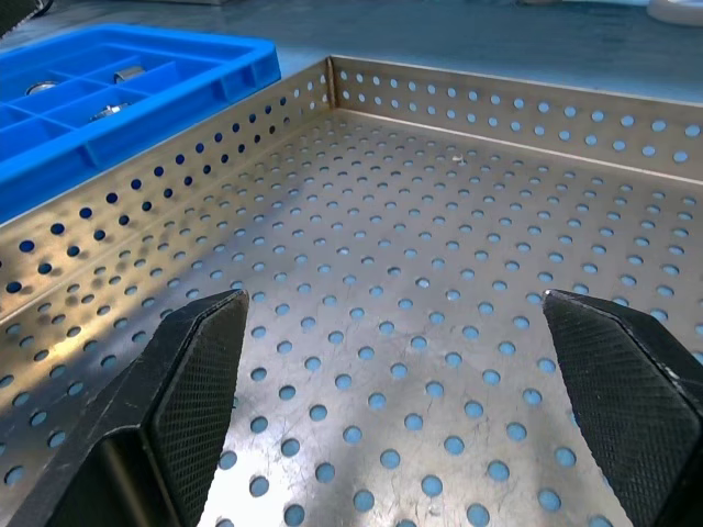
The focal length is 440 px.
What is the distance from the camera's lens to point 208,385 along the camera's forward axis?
0.076m

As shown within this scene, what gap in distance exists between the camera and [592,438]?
0.081 meters

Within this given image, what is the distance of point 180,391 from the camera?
0.066 meters

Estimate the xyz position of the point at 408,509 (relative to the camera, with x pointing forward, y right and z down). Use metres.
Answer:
(0.128, 0.019, 0.073)

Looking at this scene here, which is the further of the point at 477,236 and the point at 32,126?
the point at 32,126

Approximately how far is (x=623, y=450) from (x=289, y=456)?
4.02 inches

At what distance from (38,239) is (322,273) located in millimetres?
134

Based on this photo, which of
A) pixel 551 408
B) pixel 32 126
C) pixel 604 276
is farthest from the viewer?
pixel 32 126

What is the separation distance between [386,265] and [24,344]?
166 millimetres

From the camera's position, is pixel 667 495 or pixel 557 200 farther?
pixel 557 200

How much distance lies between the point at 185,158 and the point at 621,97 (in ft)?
0.797

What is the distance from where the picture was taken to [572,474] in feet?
0.431

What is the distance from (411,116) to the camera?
1.014 feet

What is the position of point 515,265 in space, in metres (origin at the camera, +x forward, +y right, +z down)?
(0.200, 0.080, 0.000)

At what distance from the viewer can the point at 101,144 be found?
217 millimetres

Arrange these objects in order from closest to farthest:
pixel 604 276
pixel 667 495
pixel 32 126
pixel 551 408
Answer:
pixel 667 495 → pixel 551 408 → pixel 604 276 → pixel 32 126

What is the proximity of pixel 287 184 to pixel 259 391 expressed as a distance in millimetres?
141

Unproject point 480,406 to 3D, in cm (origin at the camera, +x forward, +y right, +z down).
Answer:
(15.1, 4.8, 5.0)

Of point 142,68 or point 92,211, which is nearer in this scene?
point 92,211

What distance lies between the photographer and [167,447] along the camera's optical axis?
0.200ft

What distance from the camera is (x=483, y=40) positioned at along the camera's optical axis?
1.395 feet

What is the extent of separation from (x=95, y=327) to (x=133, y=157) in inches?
3.42

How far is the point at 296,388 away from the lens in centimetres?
16.2
